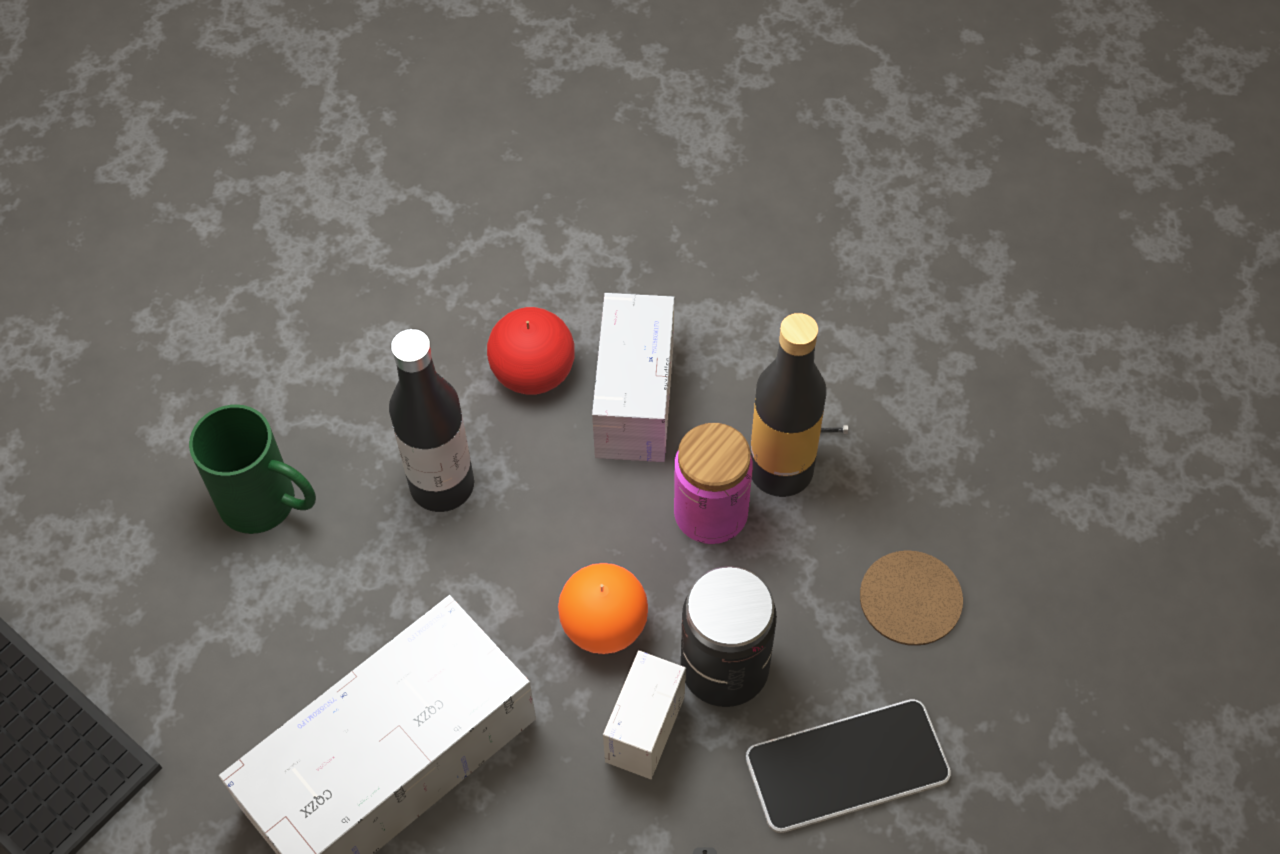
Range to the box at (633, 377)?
~1.53 meters
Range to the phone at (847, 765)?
~1.42 meters
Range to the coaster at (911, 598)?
~1.50 meters
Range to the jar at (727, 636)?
~1.35 meters
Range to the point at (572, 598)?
~1.44 meters
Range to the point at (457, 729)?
~1.36 meters
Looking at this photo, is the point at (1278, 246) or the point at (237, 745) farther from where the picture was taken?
The point at (1278, 246)
